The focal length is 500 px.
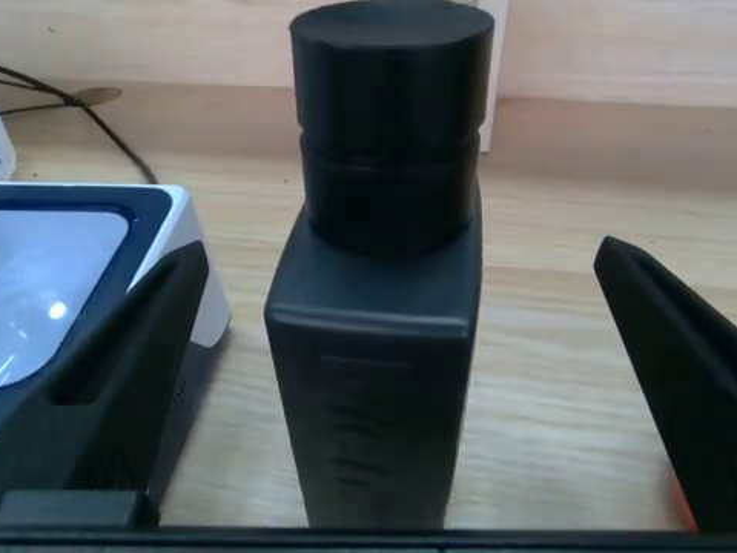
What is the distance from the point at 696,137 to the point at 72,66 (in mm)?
532

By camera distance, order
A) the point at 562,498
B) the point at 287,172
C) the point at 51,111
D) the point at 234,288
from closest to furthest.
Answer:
the point at 562,498 → the point at 234,288 → the point at 287,172 → the point at 51,111

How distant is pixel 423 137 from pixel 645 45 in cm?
37.6

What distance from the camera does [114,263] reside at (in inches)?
5.93

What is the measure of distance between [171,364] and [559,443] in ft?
0.441

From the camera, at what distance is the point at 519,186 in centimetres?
30.0

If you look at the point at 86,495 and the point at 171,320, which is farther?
the point at 171,320

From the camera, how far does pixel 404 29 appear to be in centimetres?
6.9

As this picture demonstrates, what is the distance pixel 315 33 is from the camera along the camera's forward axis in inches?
2.74

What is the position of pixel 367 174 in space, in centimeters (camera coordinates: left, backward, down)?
(0.0, -7.6, -1.5)

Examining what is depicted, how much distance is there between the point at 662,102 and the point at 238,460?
0.393 m

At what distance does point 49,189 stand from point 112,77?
36.0cm

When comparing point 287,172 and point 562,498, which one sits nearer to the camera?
point 562,498

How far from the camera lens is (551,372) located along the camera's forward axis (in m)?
0.195

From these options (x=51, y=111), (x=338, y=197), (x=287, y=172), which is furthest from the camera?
(x=51, y=111)

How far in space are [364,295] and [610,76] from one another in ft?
1.260

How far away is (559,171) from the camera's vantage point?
312mm

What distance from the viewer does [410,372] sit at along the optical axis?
0.079 meters

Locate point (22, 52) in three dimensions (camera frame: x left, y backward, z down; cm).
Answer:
(33.0, -47.2, -21.3)

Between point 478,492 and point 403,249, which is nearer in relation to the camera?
point 403,249

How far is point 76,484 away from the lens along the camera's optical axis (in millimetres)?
66

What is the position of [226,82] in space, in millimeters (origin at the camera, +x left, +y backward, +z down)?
(129, -451, -176)

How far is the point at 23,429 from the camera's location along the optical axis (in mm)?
71
